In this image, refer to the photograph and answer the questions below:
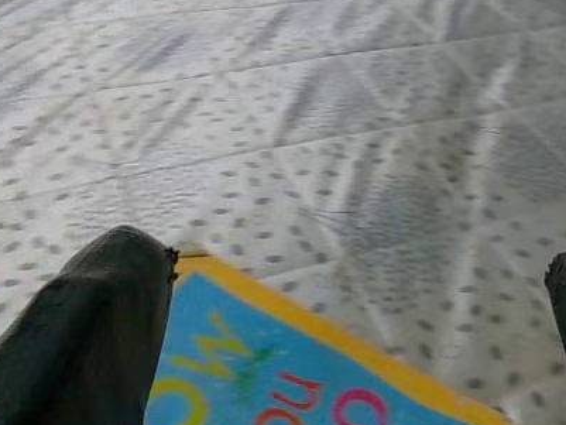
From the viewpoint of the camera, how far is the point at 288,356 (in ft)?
0.86

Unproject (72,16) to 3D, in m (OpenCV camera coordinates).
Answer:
(-0.172, -0.161, 0.493)

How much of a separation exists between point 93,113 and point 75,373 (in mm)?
358

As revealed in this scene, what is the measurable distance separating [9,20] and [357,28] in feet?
0.93

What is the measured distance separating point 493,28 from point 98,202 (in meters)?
0.38

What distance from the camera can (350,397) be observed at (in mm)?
250

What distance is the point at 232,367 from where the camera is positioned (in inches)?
10.13

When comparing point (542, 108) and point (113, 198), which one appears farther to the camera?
point (542, 108)

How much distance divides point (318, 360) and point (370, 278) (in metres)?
0.06

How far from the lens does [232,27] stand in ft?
1.60

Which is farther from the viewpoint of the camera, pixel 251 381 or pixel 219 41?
pixel 219 41

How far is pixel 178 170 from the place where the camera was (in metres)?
0.36

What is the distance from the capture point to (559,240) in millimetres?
333

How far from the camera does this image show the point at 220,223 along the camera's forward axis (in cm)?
32.9

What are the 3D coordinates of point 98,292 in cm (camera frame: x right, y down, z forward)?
(-2.3, 1.0, 7.2)

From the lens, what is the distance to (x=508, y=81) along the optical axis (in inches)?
17.80

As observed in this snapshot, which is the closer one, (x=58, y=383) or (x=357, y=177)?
(x=58, y=383)

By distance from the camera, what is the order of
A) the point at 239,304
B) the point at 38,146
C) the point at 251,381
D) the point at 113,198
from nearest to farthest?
the point at 251,381 < the point at 239,304 < the point at 113,198 < the point at 38,146

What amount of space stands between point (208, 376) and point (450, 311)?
5.05 inches

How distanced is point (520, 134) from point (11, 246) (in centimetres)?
33.3

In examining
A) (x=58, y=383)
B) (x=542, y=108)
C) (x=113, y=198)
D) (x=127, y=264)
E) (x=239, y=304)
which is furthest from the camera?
(x=542, y=108)

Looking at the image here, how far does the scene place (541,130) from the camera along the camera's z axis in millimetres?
409

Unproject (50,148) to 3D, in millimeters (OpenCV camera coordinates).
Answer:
(-144, -39, 369)
